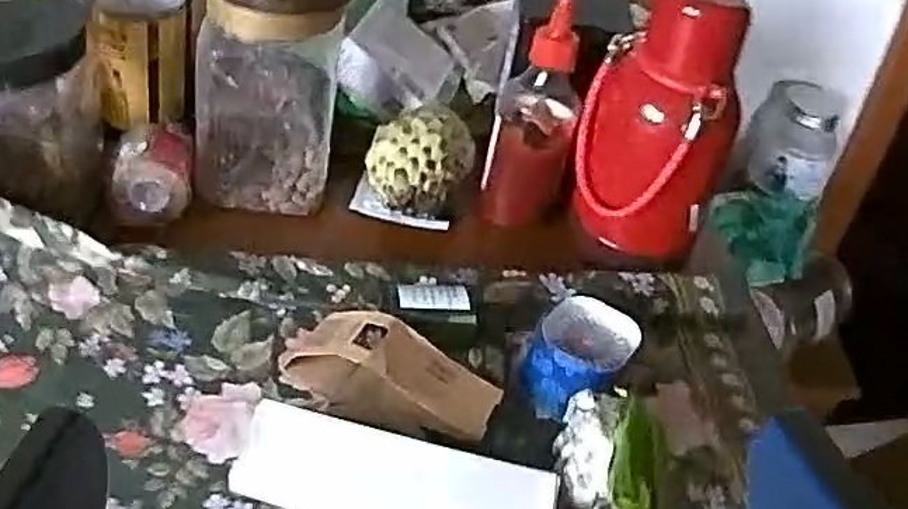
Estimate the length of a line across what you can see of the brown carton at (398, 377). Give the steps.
True span ≈ 12.0 cm
Opposite edges: (292, 338), (493, 413)
Span in pixels = sqrt((493 - 292)^2 + (413 - 338)^2) = 215 px
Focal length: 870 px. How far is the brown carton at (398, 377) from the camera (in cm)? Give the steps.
Distance from the camera = focal length * true span / span in pixels = 870 * 12.0 / 215 = 48.6 cm
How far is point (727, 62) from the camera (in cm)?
51.8
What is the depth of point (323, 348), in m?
0.464
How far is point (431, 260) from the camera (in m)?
0.587
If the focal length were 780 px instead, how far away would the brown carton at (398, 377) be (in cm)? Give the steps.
Distance from the camera = focal length * true span / span in pixels = 780 * 12.0 / 215 = 43.5 cm
